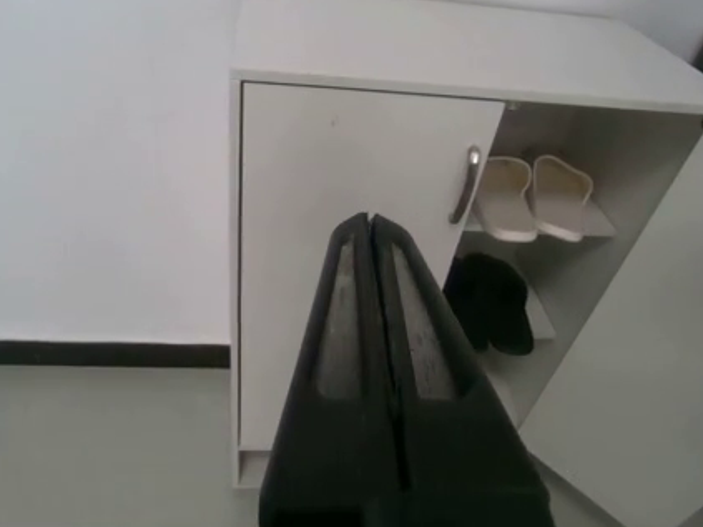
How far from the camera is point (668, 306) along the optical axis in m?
0.717

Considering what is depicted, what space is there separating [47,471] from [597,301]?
99.0 cm

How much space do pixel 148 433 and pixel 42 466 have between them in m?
0.193

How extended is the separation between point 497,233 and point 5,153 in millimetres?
740

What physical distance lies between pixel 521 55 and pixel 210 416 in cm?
87.1

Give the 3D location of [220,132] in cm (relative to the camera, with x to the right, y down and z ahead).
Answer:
(-20.4, -20.4, 83.0)

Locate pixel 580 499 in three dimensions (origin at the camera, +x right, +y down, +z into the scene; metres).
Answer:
(0.458, 0.472, 1.113)

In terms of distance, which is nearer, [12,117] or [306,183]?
[306,183]

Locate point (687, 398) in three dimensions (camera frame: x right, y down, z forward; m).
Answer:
(0.452, 0.182, 0.755)

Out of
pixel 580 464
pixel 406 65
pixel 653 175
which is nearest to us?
pixel 406 65

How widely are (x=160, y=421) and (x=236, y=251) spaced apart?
63.9cm

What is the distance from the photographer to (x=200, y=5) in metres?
0.711

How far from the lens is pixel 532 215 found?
75.6cm

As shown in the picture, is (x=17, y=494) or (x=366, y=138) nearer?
(x=366, y=138)

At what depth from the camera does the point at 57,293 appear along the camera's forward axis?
1.000 m

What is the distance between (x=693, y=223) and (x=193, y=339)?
0.894 m

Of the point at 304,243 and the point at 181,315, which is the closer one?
the point at 304,243

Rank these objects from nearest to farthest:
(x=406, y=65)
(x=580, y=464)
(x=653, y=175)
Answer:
1. (x=406, y=65)
2. (x=653, y=175)
3. (x=580, y=464)

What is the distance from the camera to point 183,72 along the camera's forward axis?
2.507 feet

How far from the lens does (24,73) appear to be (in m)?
0.739

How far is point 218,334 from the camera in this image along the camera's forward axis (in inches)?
44.22

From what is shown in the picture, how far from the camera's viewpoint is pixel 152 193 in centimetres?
88.4

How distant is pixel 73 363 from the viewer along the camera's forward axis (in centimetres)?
111.2
